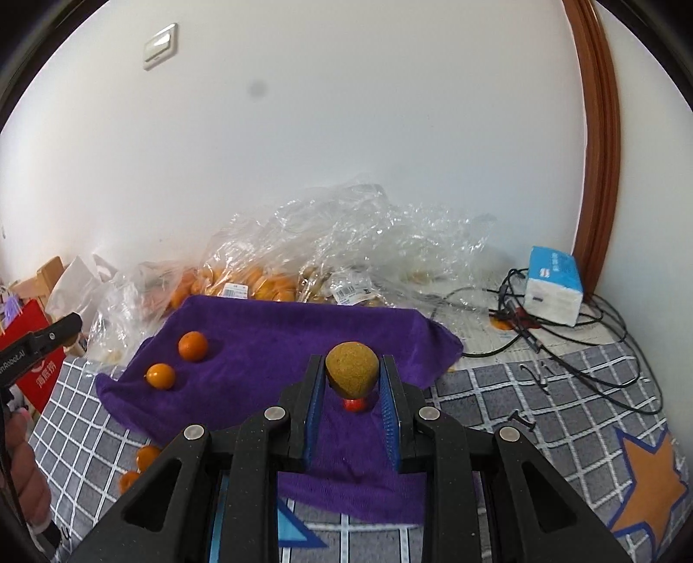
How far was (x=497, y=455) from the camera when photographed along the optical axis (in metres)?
0.06

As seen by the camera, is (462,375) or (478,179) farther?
(478,179)

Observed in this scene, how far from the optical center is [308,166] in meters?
0.38

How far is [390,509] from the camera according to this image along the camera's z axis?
0.14 m

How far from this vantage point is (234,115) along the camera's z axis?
0.33 meters

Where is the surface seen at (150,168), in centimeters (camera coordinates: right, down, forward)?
(-40.1, -25.2, 37.4)

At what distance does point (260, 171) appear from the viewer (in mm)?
387

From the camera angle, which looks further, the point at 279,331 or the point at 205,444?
the point at 279,331

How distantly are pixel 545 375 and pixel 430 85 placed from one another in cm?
42.2

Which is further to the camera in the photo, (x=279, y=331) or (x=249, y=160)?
(x=249, y=160)

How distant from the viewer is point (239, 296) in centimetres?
36.3

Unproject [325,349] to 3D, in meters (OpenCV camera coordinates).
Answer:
(-0.030, 0.062, 0.300)

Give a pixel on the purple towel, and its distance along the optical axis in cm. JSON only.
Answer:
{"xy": [277, 342], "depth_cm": 31.6}

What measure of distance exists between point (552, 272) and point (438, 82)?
12.94 inches

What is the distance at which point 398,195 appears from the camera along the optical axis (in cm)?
39.6

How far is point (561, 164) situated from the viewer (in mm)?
326

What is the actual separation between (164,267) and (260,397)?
339mm

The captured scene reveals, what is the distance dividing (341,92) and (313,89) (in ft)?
0.14
